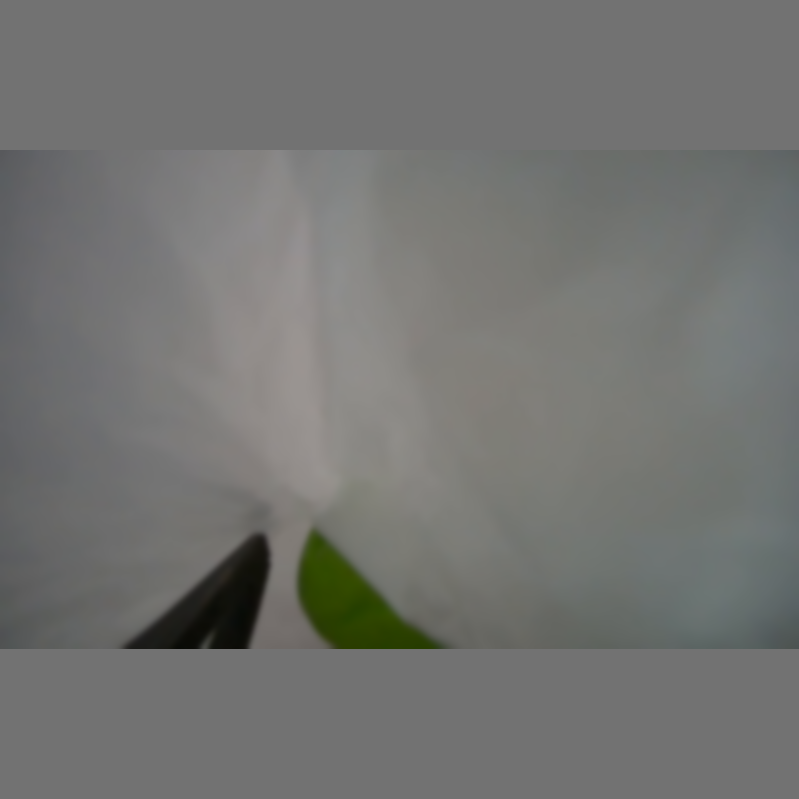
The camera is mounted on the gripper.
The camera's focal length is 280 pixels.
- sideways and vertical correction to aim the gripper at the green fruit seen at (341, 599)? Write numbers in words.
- left two centimetres and down five centimetres
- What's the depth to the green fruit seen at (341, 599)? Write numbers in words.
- thirteen centimetres
